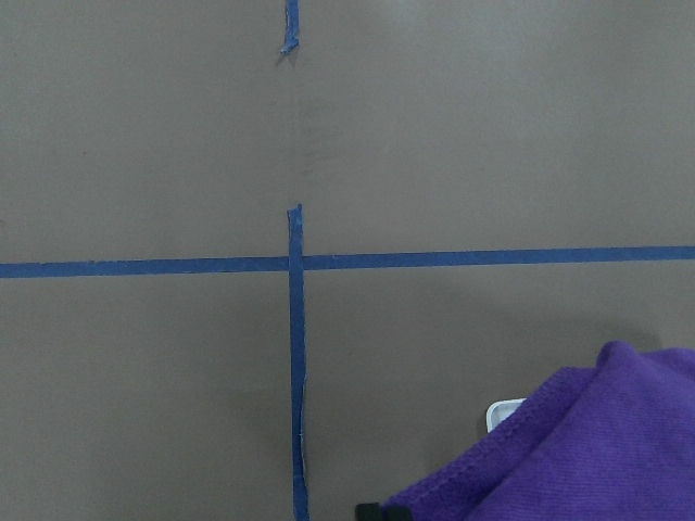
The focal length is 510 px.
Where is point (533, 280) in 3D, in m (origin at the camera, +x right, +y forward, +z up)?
(0.128, 0.349, -0.012)

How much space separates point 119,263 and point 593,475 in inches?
11.68

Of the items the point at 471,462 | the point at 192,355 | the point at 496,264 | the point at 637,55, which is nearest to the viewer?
the point at 471,462

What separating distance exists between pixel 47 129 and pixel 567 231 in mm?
371

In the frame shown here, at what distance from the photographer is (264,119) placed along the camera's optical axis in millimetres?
360

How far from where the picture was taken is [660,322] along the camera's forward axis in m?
0.348

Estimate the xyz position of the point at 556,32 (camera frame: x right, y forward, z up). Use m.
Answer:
(0.159, 0.384, 0.176)

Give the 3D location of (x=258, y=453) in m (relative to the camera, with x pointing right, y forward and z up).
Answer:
(-0.056, 0.320, -0.120)

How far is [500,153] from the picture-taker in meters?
0.364

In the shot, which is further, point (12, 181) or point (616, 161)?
point (616, 161)

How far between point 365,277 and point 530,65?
0.669 feet

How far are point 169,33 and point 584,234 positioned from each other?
33.2cm

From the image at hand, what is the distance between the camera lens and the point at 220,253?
1.122 ft

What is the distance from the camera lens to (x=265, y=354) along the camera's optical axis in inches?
13.04

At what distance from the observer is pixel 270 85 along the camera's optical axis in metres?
0.365

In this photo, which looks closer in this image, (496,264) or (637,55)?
(496,264)

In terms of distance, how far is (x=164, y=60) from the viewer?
0.364 metres

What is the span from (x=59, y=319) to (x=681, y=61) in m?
0.487

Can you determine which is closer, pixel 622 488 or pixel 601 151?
pixel 622 488

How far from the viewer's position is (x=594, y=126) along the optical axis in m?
0.372

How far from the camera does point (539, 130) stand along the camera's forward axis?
36.9cm

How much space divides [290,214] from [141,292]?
0.365 ft

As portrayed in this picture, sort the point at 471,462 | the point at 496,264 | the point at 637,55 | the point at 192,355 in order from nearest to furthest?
the point at 471,462 → the point at 192,355 → the point at 496,264 → the point at 637,55
